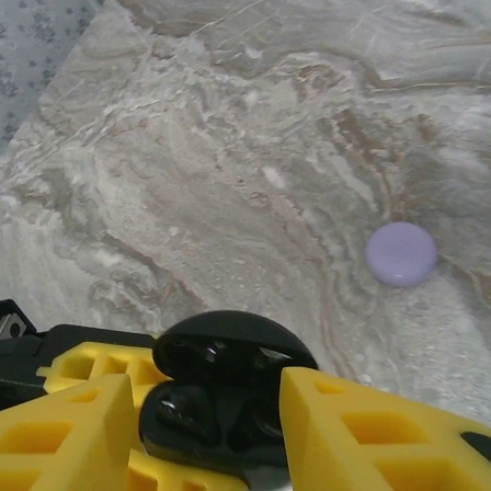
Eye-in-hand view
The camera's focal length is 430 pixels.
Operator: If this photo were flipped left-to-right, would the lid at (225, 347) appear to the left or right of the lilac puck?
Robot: Right
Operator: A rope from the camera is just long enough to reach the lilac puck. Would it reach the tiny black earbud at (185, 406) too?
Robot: Yes
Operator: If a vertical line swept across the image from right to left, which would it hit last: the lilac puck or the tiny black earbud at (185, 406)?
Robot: The tiny black earbud
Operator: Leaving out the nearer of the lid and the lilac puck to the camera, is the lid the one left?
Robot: No
